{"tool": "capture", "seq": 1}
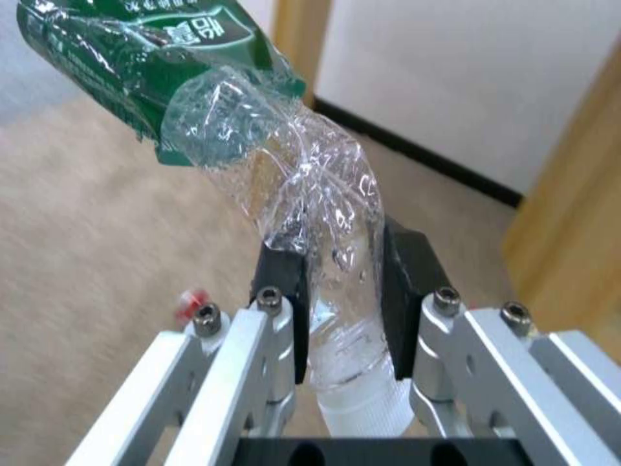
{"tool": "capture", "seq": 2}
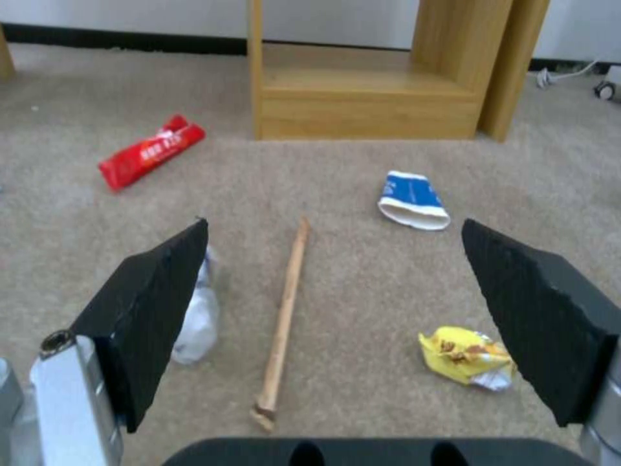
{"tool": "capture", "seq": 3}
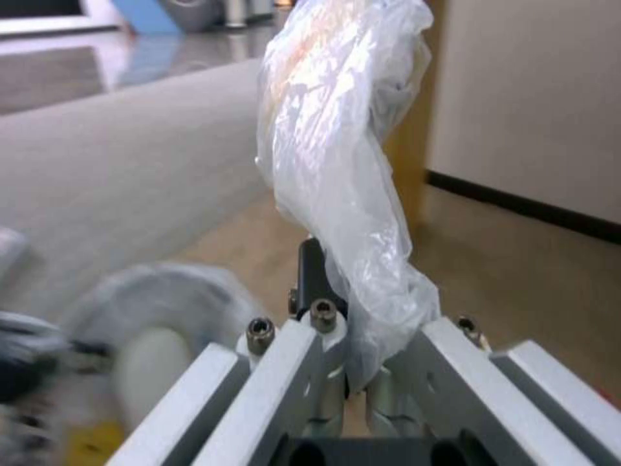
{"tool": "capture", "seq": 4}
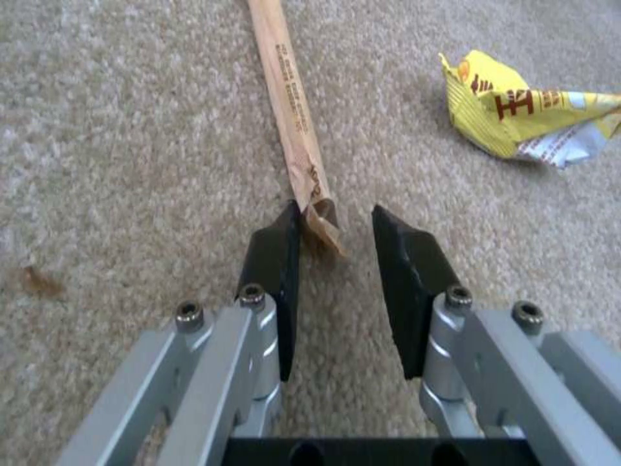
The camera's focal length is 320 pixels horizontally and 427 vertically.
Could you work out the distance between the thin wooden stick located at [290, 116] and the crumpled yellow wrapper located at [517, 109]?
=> Best guess: 0.134 m.
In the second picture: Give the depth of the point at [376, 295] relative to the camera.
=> Maybe 0.429 m.
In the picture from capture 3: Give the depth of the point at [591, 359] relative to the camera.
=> Maybe 0.690 m.
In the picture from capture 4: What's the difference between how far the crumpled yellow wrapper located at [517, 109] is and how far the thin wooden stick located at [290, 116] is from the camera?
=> It's 0.035 m farther away.
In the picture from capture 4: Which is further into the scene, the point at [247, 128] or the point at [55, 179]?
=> I think the point at [247, 128].
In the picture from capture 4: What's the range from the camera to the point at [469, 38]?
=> I'd say 0.268 m.
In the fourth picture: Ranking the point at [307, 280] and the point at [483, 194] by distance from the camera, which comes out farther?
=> The point at [483, 194] is the farther one.
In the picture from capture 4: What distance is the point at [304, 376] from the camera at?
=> It's roughly 0.110 m from the lens.
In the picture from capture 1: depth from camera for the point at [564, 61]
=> Looks like 0.980 m.
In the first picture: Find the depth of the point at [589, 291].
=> That's 0.601 m.
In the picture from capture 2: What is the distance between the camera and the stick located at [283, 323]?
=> 0.363 m, roughly.
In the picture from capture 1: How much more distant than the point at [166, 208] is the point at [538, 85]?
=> By about 0.363 m.
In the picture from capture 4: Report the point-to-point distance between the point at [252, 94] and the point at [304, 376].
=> 0.104 m or so.
